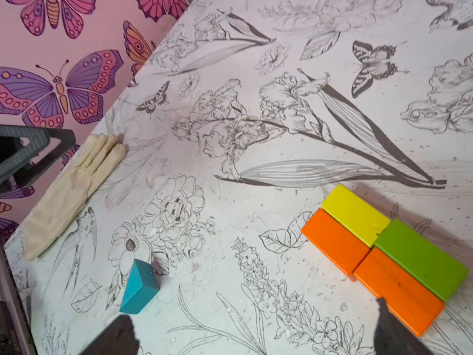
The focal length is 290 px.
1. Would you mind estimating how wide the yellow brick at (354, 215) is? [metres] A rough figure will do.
0.03 metres
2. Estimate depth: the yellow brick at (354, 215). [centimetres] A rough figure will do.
27 centimetres
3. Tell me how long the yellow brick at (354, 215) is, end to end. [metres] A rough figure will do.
0.06 metres
